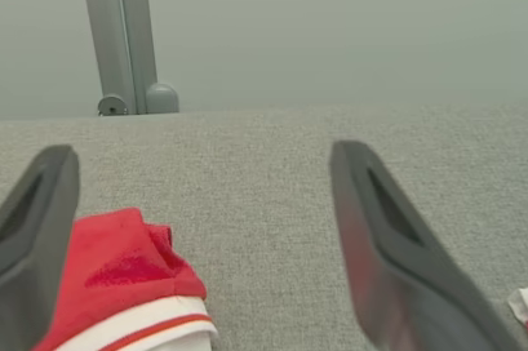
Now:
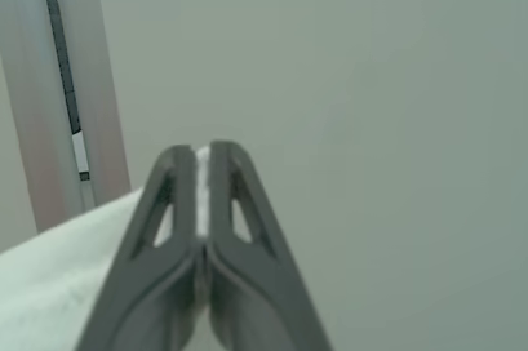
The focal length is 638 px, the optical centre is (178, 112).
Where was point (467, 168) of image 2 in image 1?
out of view
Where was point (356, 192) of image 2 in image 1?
out of view
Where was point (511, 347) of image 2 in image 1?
out of view
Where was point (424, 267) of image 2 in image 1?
out of view
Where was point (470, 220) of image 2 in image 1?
out of view
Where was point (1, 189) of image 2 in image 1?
out of view
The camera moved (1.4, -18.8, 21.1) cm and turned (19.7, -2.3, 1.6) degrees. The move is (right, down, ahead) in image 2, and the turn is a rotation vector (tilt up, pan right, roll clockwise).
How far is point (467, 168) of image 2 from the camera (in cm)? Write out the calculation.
Same point in image 1: out of view, so can't triangulate
Estimated depth: about 45.5 cm
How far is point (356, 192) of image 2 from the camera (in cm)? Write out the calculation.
Same point in image 1: out of view, so can't triangulate
Estimated depth: about 46.6 cm
